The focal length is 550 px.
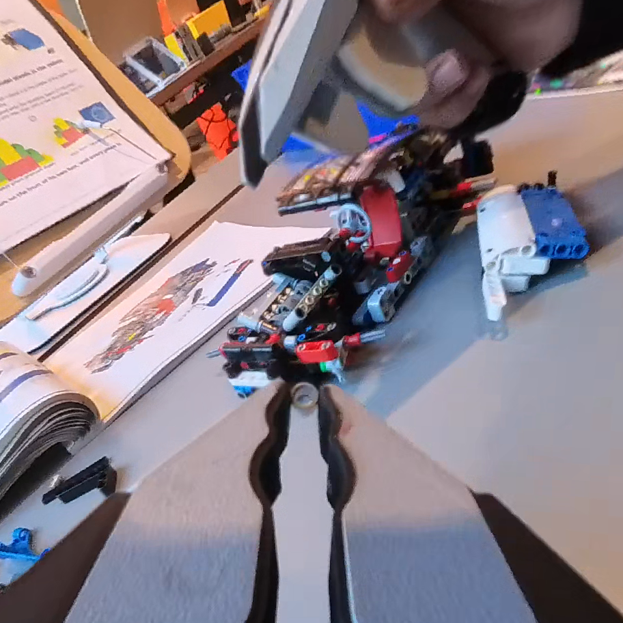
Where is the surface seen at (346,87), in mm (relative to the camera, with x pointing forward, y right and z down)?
(244, 14, -82)

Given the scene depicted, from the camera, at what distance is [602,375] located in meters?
0.228

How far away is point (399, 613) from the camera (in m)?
0.066

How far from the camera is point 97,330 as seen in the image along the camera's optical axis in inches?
21.08

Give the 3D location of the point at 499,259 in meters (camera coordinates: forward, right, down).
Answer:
(0.294, 0.095, -0.021)

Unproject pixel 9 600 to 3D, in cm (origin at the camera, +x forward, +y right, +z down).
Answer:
(6.8, -4.1, 4.0)

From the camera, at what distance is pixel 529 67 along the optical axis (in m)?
0.310

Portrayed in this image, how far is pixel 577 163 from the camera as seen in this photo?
392 mm

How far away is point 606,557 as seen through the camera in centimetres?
16.1

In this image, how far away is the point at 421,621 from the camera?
0.065 m

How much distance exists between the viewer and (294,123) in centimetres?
22.5

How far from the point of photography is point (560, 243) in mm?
286
